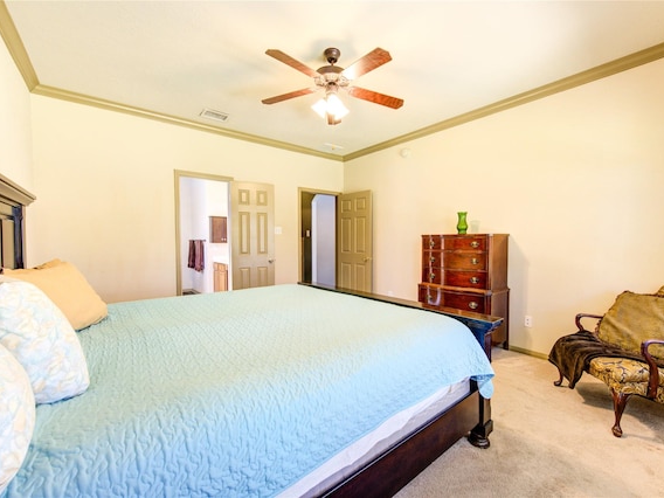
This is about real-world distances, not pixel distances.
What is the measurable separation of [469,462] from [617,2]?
9.63ft

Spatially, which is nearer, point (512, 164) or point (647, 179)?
point (647, 179)

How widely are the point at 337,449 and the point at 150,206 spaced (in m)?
3.59

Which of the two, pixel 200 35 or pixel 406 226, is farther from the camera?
pixel 406 226

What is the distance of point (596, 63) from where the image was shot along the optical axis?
8.29 feet

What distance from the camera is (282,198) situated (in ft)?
15.5

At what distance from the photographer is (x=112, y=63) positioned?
263 centimetres

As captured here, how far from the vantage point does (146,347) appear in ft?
4.34

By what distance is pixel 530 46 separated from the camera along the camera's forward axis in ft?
7.52

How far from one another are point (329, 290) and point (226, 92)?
7.35 ft

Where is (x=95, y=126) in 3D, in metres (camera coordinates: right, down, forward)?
(-2.50, -1.29, 3.31)

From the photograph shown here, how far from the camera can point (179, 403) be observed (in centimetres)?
86

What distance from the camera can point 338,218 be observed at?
5401 millimetres

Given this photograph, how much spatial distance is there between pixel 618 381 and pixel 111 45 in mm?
4227

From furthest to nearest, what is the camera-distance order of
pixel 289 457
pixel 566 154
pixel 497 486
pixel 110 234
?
pixel 110 234
pixel 566 154
pixel 497 486
pixel 289 457

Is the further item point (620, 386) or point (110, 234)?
point (110, 234)

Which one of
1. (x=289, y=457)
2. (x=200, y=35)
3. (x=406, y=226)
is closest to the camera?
(x=289, y=457)

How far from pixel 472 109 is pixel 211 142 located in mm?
3252

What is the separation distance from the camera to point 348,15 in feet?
6.62

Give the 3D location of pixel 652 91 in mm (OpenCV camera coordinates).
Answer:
(2578, -1262, 2369)

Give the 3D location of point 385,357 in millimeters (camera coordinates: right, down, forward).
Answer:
(224, 451, 1268)

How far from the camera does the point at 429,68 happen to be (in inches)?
103

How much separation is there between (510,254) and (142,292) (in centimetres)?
418
